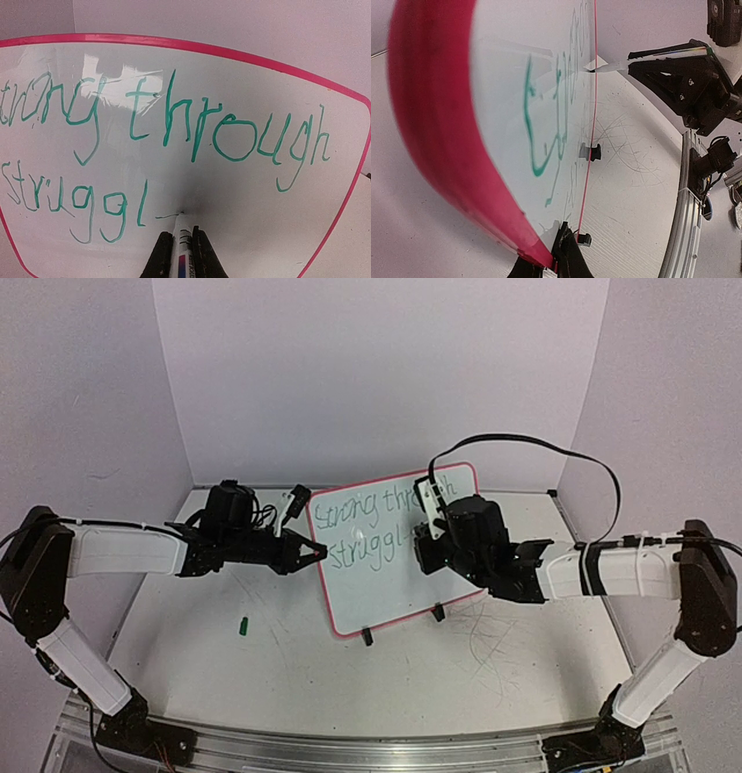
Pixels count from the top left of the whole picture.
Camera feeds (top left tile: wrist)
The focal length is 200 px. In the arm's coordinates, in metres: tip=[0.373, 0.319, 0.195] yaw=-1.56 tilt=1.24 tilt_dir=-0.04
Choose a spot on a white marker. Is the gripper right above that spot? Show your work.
White marker: pixel (184, 250)
Where the gripper would land: (186, 239)
Offset right in the image ≈ -0.003 m
Offset up in the image ≈ -0.010 m
Image right, in the arm's axes = (cos(yaw), sin(yaw)) = (cos(-1.56), sin(-1.56)) = (0.011, -1.000)
Image up, in the arm's axes = (-sin(yaw), cos(yaw)) = (1.000, 0.011)
Move = offset right * image right + offset up * image up = -0.003 * (0.011, -1.000) + (-0.010) * (1.000, 0.011) = (-0.010, 0.003) m
Target = tip + move = (0.373, 0.319) + (-0.010, 0.003) = (0.363, 0.322) m
Distance to move = sqrt((-0.010)^2 + 0.003^2) = 0.010 m
Lined up (within 0.02 m)? 0.010 < 0.02, so yes
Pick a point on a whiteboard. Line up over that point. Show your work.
Whiteboard: pixel (243, 196)
Where the gripper would land: (186, 239)
Offset right in the image ≈ 0.046 m
Offset up in the image ≈ 0.037 m
Image right, in the arm's axes = (cos(yaw), sin(yaw)) = (cos(-1.56), sin(-1.56)) = (0.011, -1.000)
Image up, in the arm's axes = (-sin(yaw), cos(yaw)) = (1.000, 0.011)
Move = offset right * image right + offset up * image up = 0.046 * (0.011, -1.000) + 0.037 * (1.000, 0.011) = (0.038, -0.046) m
Target = tip + move = (0.373, 0.319) + (0.038, -0.046) = (0.411, 0.273) m
Distance to move = sqrt(0.038^2 + (-0.046)^2) = 0.060 m
Already lined up (within 0.02 m)? 0.060 >= 0.02, so no
